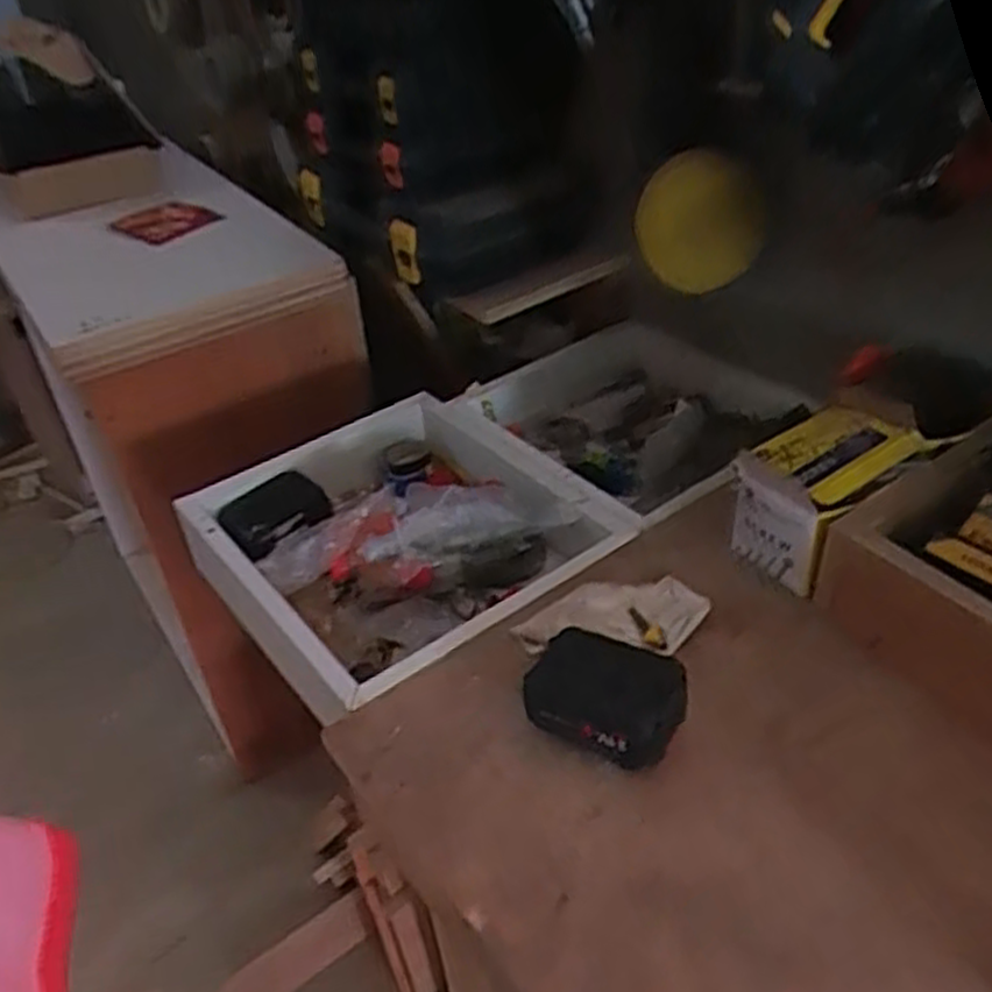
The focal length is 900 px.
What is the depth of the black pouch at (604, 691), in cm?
70.9
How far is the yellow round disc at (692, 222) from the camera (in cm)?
94.7
